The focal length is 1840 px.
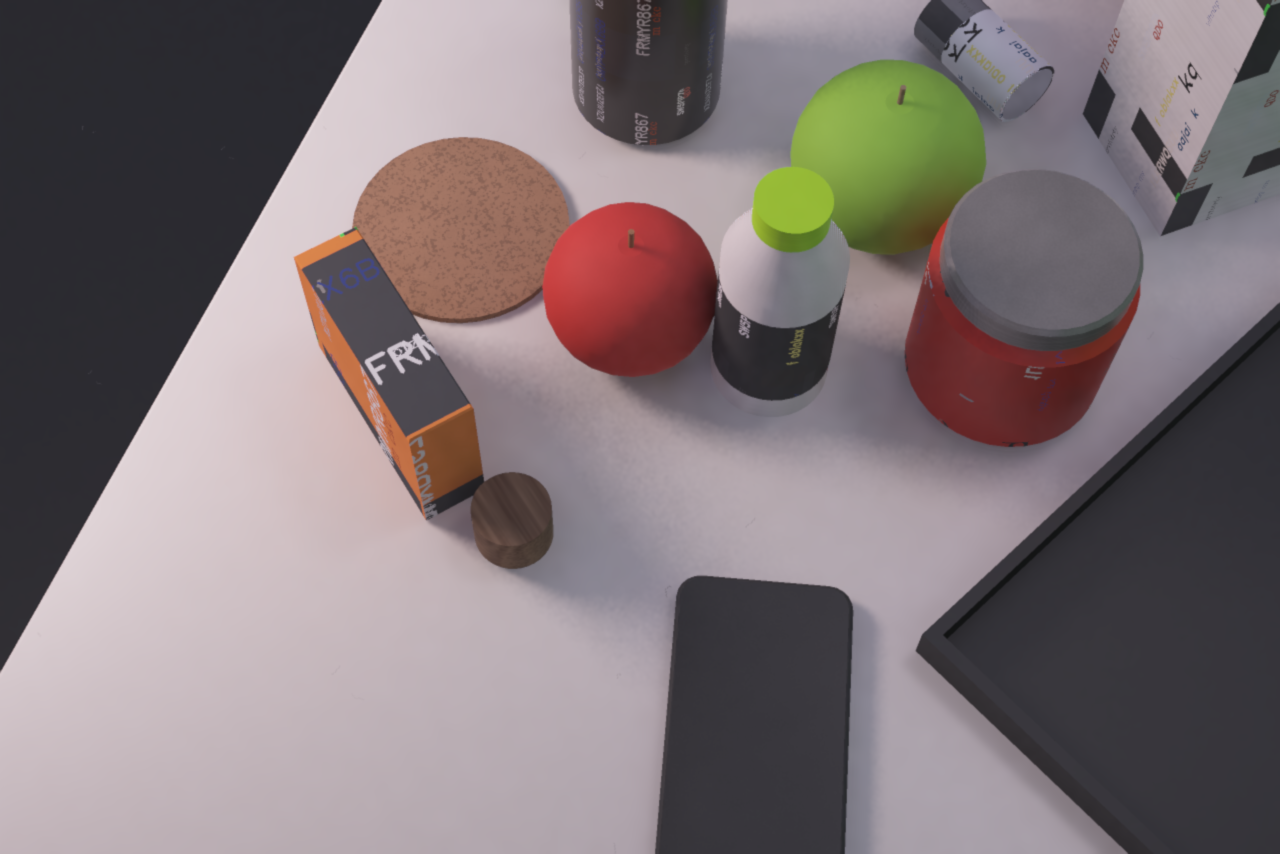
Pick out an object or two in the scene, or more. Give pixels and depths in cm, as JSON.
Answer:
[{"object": "battery", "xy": [985, 55], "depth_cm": 83.7}, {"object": "coaster", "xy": [463, 227], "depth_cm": 82.2}]

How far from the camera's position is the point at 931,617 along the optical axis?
29.23 inches

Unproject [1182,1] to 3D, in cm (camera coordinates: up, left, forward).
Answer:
(17.3, -22.0, 74.5)

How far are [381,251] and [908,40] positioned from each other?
273mm

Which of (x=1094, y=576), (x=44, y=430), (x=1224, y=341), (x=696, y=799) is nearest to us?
(x=696, y=799)

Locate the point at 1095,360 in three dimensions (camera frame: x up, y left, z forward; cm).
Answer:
(2.6, -17.8, 71.8)

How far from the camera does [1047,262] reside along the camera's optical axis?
710mm

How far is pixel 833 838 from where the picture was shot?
0.69m

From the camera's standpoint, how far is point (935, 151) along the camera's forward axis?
761 mm

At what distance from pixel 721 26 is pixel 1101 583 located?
287 mm

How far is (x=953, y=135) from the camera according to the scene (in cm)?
76.5

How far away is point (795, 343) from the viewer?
729mm

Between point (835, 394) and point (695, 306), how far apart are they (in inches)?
3.20

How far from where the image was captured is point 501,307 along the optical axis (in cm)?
80.3

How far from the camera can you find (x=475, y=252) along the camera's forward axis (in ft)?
2.68

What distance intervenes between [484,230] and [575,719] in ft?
0.76

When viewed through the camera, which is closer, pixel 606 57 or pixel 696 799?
pixel 696 799

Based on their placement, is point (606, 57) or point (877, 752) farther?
point (606, 57)
